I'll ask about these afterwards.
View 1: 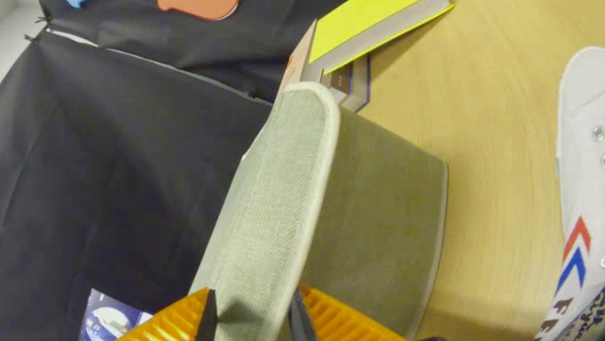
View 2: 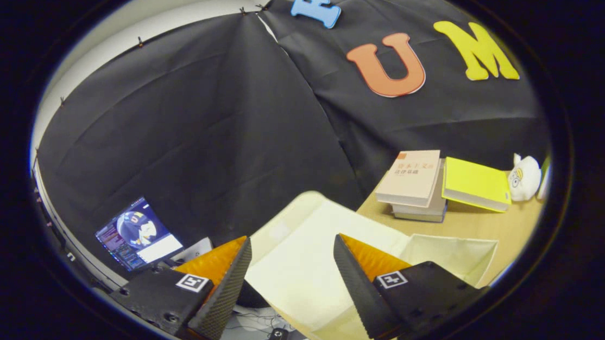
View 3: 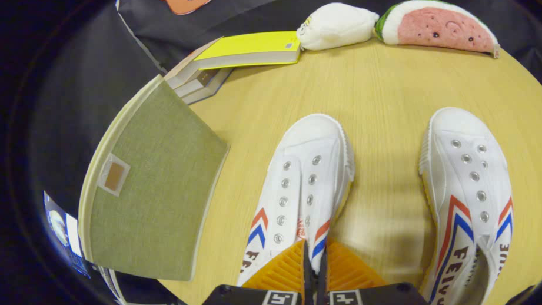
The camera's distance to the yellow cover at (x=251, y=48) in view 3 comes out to 0.400 meters.
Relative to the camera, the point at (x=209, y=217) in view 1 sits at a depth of 1.015 meters.
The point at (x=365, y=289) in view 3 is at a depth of 0.053 meters.
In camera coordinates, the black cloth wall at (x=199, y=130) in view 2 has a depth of 0.673 meters.
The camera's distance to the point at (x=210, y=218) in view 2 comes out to 0.740 meters.
